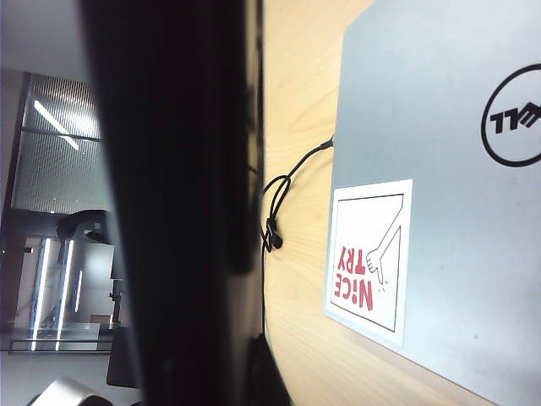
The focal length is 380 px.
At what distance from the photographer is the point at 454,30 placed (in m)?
0.193

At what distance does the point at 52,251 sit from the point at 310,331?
4.709 m

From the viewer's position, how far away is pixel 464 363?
0.545ft

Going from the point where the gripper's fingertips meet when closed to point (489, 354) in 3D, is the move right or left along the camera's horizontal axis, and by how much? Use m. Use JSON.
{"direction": "right", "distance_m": 0.095}

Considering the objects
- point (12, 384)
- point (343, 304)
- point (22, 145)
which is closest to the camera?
point (343, 304)

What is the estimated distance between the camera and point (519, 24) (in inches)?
6.19

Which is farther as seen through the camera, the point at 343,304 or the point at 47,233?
the point at 47,233

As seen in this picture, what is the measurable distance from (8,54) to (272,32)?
4.549 metres

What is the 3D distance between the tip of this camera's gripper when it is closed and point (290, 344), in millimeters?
319

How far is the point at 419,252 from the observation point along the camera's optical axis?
0.199 metres

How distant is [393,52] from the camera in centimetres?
24.1

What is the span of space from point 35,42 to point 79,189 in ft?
5.107

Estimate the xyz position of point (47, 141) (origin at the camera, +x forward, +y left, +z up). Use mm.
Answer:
(4297, 2531, 668)

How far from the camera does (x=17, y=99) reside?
13.813 feet

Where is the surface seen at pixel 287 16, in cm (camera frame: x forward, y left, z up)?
(53.9, -1.7, 25.9)

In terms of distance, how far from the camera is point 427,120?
0.671 ft

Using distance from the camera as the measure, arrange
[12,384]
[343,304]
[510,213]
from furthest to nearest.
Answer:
[12,384] → [343,304] → [510,213]

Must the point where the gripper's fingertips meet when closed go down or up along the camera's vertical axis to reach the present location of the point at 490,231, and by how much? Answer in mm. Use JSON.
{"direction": "up", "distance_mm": 25}

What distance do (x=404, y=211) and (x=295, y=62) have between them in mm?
328

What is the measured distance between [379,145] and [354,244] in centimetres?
6.7

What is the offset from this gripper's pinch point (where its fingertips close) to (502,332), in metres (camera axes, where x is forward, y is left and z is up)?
(0.055, -0.098, -0.014)

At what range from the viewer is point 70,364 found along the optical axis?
13.027ft

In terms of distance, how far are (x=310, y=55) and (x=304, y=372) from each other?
0.334 meters

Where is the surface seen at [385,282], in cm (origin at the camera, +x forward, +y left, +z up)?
(22.3, -6.4, -4.7)

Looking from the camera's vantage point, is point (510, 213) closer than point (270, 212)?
Yes

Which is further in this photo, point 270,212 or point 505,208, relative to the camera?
point 270,212

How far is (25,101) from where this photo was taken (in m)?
4.236
